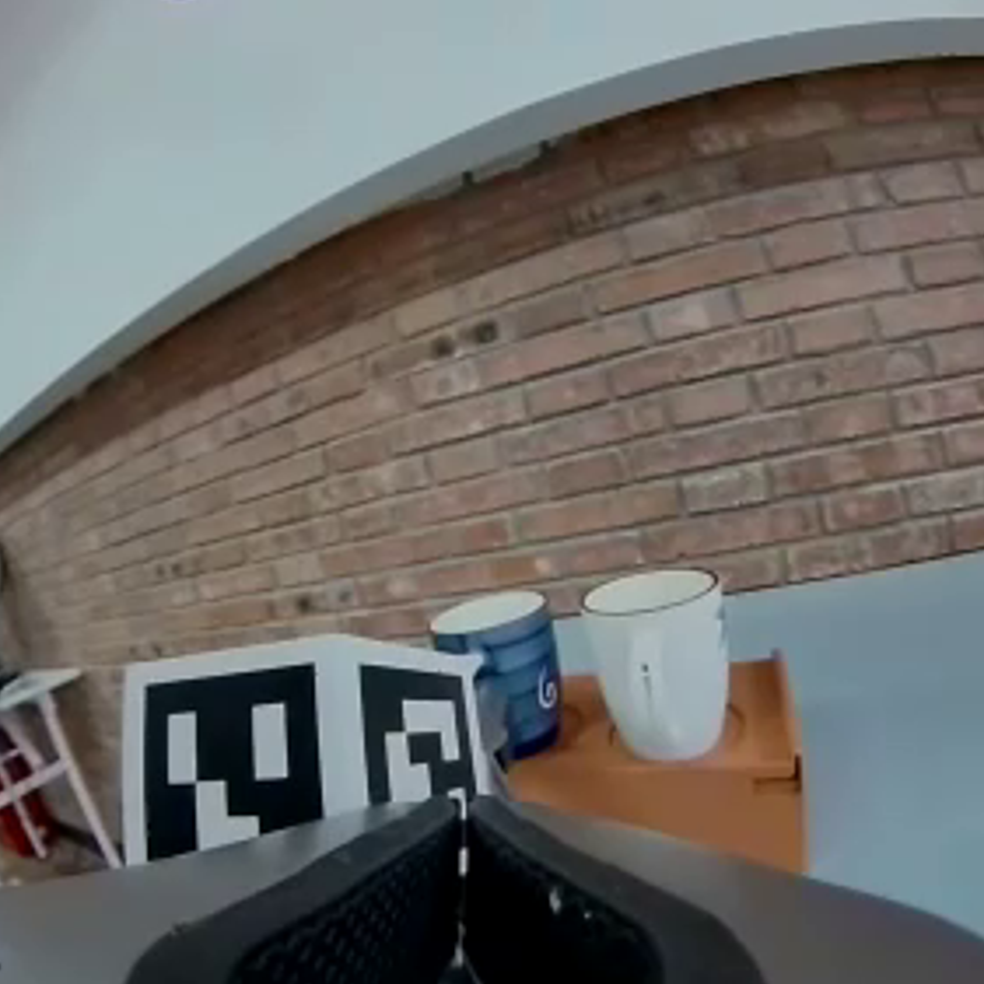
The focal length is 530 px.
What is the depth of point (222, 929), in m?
0.059
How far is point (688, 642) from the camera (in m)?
0.250
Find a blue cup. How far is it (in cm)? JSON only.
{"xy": [502, 628], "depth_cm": 30.3}
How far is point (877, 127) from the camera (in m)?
0.468
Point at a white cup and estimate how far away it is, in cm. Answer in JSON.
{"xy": [653, 628], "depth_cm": 25.1}
